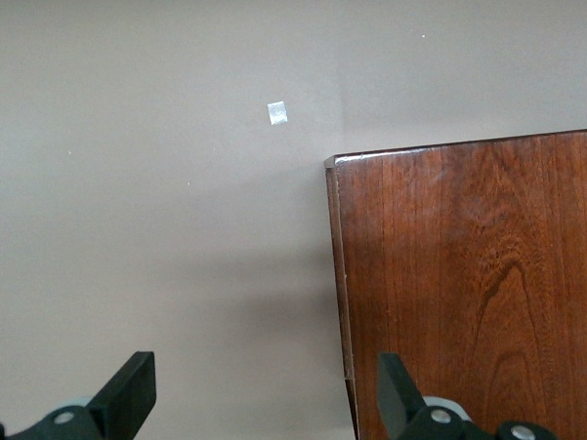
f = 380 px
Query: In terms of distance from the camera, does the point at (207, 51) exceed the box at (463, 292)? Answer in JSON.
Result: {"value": true}
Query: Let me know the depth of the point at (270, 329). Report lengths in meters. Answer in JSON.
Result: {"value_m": 0.576}
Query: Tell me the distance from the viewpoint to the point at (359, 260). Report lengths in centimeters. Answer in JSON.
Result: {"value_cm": 35.2}
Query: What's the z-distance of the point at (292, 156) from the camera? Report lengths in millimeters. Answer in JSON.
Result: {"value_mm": 544}
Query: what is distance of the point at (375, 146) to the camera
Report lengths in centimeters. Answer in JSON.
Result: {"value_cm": 54.2}
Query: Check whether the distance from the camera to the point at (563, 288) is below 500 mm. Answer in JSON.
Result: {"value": true}
